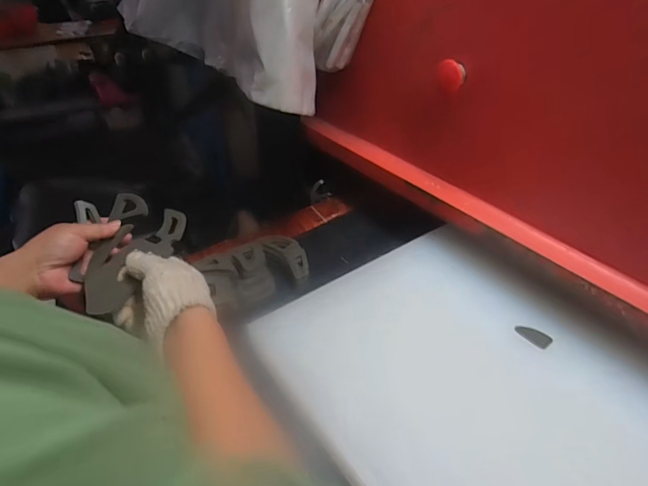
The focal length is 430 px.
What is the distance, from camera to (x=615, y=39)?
1.492 feet

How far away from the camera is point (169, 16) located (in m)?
0.61

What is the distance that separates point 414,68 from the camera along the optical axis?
594 millimetres

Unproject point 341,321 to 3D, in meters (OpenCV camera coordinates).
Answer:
(0.021, 0.106, 0.580)

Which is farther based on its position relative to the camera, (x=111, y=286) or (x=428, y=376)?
(x=428, y=376)

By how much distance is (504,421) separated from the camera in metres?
0.50

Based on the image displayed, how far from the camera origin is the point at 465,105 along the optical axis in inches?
23.22

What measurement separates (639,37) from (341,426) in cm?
53.2

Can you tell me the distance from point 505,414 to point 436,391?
0.258 ft

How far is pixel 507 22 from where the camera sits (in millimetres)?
507

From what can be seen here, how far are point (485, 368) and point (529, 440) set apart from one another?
8.3 centimetres

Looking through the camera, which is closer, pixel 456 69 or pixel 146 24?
pixel 456 69

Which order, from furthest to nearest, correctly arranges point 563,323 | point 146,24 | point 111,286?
point 146,24 > point 563,323 > point 111,286

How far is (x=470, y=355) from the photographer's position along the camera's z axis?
535 millimetres

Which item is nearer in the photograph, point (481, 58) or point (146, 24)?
point (481, 58)

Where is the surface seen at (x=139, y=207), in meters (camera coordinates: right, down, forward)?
(-0.228, -0.044, 0.507)

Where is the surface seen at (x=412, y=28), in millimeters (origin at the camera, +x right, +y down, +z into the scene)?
(115, -283, 567)

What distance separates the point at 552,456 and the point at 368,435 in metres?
0.20

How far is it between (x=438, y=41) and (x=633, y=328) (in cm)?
39.2

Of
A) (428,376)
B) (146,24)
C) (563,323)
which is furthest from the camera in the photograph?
(146,24)

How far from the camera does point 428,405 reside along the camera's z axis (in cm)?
54.3

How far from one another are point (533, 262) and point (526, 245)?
21 millimetres

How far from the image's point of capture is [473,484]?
500 mm
